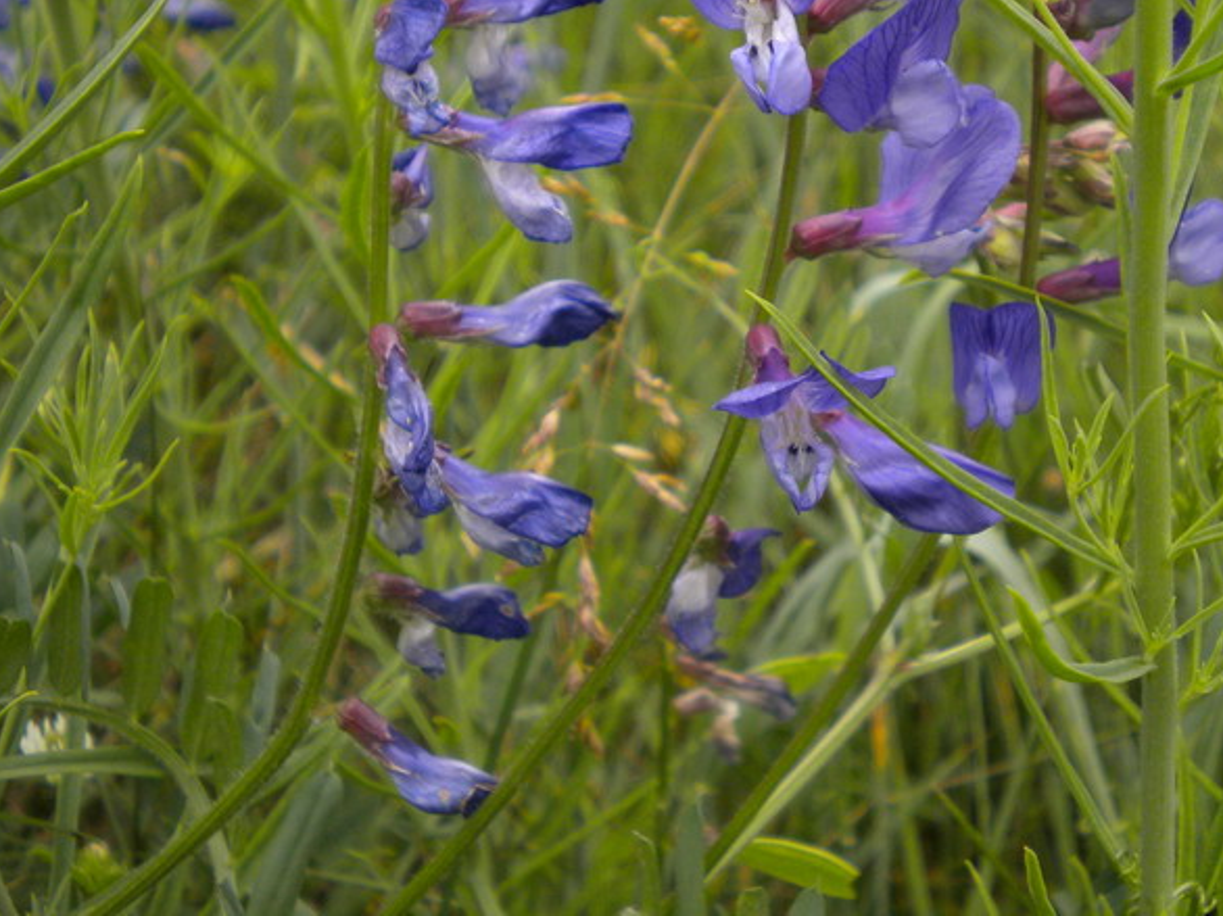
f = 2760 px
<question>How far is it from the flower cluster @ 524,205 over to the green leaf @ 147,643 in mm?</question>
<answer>~68 millimeters</answer>
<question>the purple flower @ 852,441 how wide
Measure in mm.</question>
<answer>~16 millimeters</answer>
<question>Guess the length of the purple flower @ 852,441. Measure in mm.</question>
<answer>~27 millimeters</answer>
